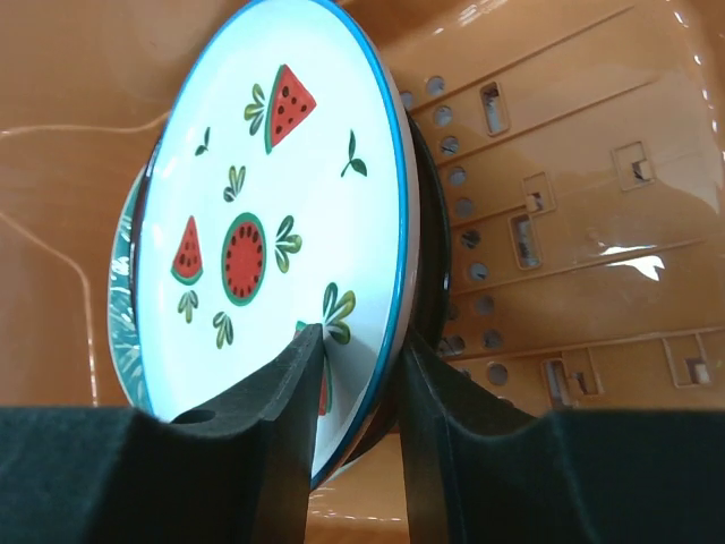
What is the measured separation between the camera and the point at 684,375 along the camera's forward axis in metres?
0.160

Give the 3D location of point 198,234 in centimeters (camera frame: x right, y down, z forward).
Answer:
(-8.7, -2.3, 23.6)

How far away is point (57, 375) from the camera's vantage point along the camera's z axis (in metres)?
0.275

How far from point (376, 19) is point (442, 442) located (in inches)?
8.14

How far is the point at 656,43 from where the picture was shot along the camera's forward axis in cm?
16.7

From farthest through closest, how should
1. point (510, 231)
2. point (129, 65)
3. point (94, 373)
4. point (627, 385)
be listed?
point (94, 373) → point (129, 65) → point (510, 231) → point (627, 385)

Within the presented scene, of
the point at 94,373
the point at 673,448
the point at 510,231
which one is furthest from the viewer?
the point at 94,373

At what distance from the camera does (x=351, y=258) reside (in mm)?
148

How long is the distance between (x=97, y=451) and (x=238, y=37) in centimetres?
21.1

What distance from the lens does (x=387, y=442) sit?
0.746 feet

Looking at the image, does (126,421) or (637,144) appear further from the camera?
(637,144)

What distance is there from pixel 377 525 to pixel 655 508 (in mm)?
221

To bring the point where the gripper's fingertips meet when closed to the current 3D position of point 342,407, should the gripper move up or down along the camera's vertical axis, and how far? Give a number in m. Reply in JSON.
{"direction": "down", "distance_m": 0.021}

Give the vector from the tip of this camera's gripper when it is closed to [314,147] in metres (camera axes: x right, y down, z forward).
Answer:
(-0.017, -0.068, 0.018)

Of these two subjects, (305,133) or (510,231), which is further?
(510,231)

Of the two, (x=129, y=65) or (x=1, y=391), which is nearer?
(x=129, y=65)

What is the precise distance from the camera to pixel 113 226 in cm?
31.6

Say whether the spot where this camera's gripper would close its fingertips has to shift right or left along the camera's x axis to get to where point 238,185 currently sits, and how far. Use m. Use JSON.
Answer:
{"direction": "left", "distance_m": 0.058}

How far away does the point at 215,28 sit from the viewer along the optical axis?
0.208 meters

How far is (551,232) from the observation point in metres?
0.188

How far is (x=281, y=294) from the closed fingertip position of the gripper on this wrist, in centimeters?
4.9

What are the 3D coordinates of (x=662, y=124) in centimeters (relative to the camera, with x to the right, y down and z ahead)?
(11.3, -5.8, 16.6)

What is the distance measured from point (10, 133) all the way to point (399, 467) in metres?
0.278

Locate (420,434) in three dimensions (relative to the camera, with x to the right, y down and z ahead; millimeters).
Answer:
(11, 31, 87)

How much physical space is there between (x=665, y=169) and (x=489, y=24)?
101mm

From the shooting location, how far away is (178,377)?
24.4cm

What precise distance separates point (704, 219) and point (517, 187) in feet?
0.227
